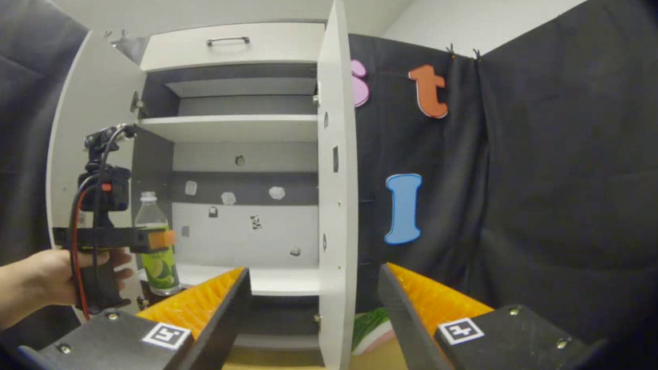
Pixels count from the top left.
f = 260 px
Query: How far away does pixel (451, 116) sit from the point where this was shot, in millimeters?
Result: 1008 millimeters from the camera.
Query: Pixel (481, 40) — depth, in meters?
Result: About 1.044 meters from the camera.
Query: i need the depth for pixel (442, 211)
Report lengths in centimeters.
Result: The camera is 100.6 centimeters from pixel (442, 211).
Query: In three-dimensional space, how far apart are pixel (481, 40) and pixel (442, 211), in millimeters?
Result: It's about 1108 millimeters.
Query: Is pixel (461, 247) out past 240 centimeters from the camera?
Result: no
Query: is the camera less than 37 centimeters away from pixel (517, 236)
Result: no
